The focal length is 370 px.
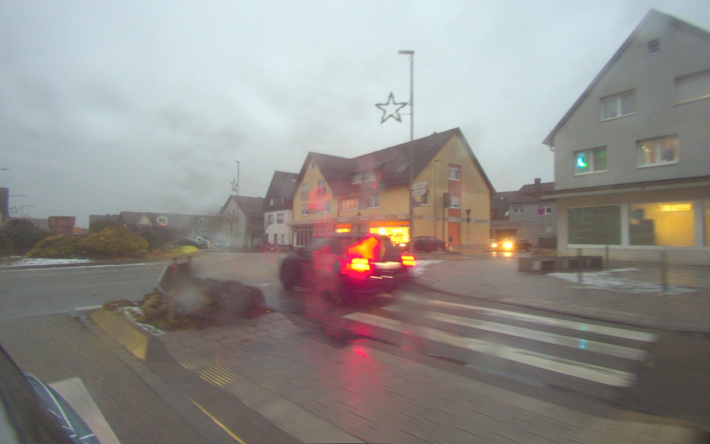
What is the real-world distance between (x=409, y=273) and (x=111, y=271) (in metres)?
11.3

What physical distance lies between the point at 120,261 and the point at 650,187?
24.2 metres

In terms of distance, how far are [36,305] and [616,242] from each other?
24.2m

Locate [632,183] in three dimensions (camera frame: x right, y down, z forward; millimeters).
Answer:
(13956, -1793, 18197)

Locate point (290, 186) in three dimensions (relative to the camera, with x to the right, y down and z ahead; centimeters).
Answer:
(-952, -532, 5919)

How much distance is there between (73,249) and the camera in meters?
14.8

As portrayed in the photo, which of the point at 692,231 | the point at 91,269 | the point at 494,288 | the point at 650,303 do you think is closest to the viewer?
the point at 650,303

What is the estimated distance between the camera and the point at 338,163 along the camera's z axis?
49.4 meters

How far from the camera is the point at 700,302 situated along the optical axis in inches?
280

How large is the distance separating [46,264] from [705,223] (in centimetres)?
2779

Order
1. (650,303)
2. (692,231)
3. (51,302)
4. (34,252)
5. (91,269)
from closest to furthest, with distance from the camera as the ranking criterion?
(650,303) → (51,302) → (91,269) → (34,252) → (692,231)

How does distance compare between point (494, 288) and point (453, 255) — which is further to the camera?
point (453, 255)

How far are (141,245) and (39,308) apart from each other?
9235 mm

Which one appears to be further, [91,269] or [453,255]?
[453,255]

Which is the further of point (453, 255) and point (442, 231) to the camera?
point (442, 231)

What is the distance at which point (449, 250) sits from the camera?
27636 mm

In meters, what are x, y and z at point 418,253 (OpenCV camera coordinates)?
(1.33, 0.61, 7.04)

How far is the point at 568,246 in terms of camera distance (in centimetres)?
2191

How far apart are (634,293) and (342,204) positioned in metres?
35.8

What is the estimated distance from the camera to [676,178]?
17.8 m

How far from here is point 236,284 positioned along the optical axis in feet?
33.7

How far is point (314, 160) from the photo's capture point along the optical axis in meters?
47.3

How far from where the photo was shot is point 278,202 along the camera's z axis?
59.7 metres
